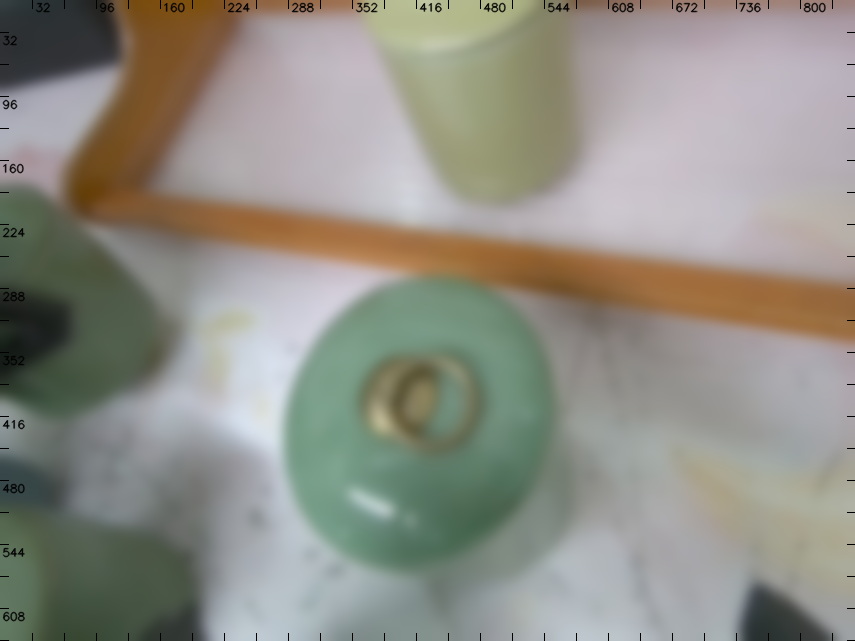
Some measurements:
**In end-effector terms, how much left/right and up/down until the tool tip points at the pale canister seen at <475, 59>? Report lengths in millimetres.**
right 0 mm and up 74 mm

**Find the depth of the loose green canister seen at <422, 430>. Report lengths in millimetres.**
roughly 142 mm

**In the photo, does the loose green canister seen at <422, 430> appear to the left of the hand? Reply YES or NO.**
YES

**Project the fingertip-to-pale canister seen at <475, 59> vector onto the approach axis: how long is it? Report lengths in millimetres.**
roughly 150 mm

